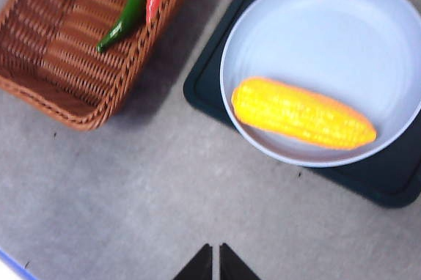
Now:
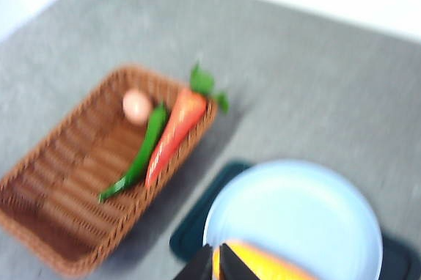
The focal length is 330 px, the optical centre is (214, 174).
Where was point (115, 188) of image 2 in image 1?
[113, 35]
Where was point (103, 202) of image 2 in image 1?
[102, 53]
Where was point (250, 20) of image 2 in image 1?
out of view
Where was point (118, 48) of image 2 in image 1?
out of view
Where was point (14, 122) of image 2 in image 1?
out of view
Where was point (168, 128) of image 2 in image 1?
out of view
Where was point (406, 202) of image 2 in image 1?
out of view
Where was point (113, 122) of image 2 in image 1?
out of view
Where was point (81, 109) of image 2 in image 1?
out of view
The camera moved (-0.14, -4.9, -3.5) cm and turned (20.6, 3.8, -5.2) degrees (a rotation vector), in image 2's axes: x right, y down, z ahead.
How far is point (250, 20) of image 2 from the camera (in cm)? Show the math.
Match in image 1: out of view, so can't triangulate
Depth ≈ 65.1 cm
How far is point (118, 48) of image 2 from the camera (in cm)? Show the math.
Match in image 1: out of view, so can't triangulate
Depth ≈ 66.1 cm
